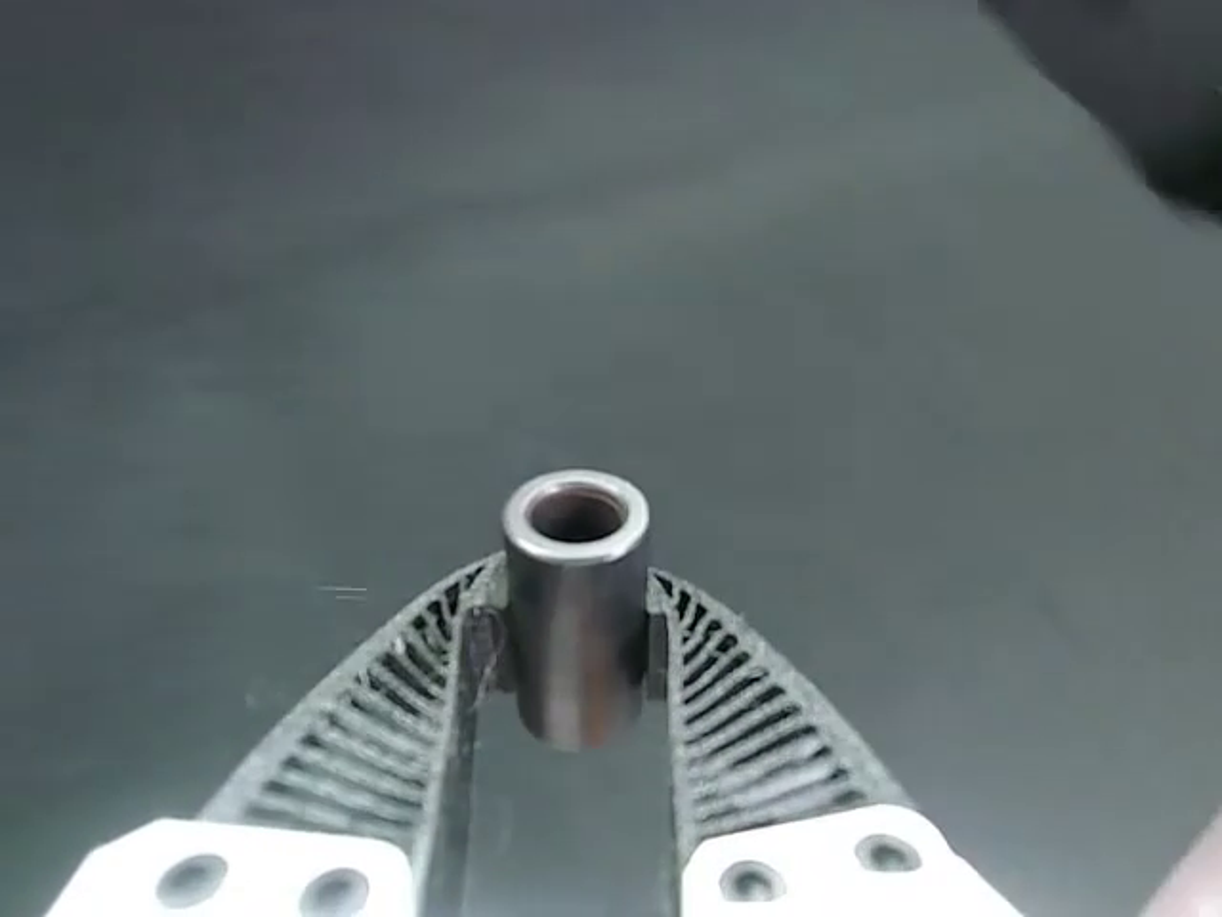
1. I need the length of the grey sleeve seen at (571,591).
a) 6.7 centimeters
b) 2.6 centimeters
c) 4.2 centimeters
c
2. Width of the grey sleeve seen at (571,591) please.
a) 1.9 centimeters
b) 3.4 centimeters
a
